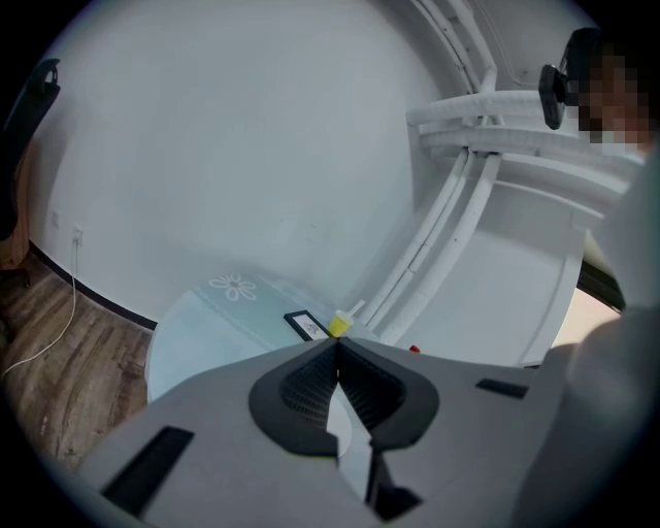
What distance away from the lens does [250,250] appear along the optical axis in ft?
2.322

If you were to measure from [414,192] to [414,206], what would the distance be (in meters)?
0.110

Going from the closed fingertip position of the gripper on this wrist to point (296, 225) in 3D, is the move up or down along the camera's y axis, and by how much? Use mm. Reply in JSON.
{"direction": "up", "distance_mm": 240}

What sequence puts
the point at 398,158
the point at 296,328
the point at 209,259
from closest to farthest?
the point at 296,328
the point at 209,259
the point at 398,158

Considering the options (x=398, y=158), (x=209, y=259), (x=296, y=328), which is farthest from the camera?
(x=398, y=158)

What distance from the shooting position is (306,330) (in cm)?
43.9

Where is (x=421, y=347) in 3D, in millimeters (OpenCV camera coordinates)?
(484, 459, 710)

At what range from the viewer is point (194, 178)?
47.9cm

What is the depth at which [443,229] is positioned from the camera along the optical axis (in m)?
0.708

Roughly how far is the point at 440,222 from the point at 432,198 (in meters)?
0.498

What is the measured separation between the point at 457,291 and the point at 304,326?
78.6 cm

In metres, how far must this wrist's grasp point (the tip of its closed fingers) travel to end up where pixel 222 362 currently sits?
0.253

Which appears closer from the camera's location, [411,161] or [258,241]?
[258,241]

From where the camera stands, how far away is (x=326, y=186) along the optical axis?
0.754m

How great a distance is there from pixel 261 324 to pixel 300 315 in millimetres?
156

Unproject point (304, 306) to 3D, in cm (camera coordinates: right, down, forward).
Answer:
(-10.3, 17.5, 58.8)

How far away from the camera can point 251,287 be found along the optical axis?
0.485 m

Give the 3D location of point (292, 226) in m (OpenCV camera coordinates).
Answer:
(-0.195, -0.180, 0.760)

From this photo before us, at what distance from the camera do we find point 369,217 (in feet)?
3.087

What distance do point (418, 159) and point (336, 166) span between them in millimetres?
683

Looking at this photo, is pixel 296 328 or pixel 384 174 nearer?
pixel 296 328

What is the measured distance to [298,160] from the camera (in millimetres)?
646

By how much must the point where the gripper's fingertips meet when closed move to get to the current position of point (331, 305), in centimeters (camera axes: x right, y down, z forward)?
(-0.6, 16.3, 64.0)

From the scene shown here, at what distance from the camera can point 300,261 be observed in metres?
0.853

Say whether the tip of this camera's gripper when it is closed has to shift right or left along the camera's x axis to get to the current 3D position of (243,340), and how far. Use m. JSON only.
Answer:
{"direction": "left", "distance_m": 0.193}

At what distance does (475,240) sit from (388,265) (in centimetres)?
63.1

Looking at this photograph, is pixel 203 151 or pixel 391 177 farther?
pixel 391 177
